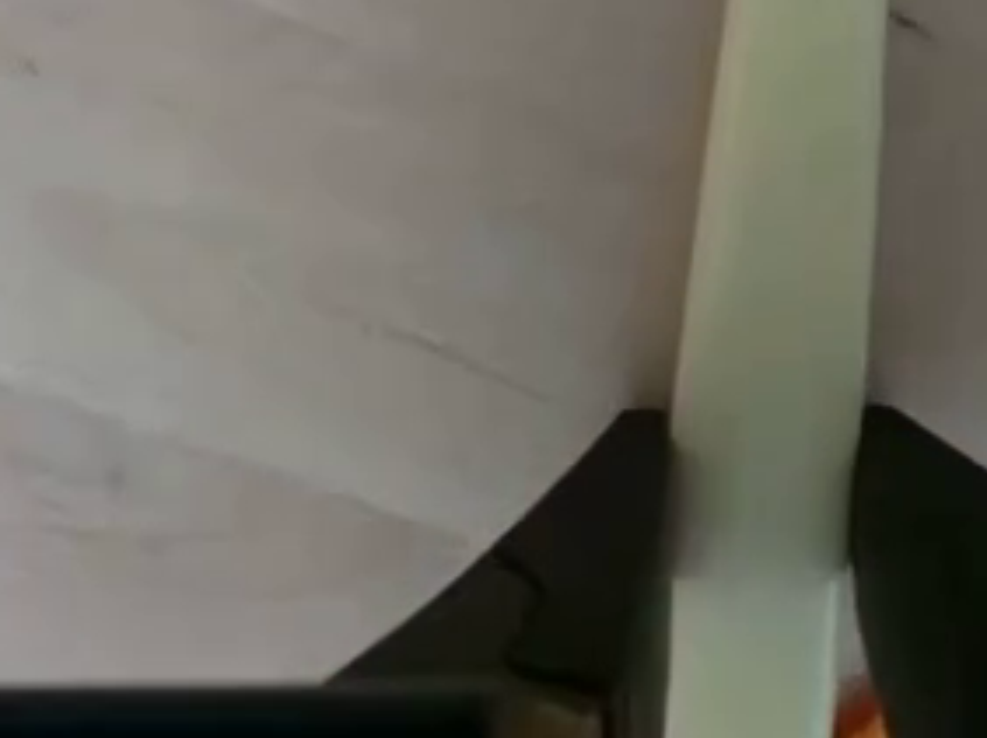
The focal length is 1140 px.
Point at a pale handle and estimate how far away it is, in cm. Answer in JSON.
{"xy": [771, 358], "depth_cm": 8.6}
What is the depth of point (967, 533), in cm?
7.8
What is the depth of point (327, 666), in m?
0.11
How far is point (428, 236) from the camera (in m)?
0.09
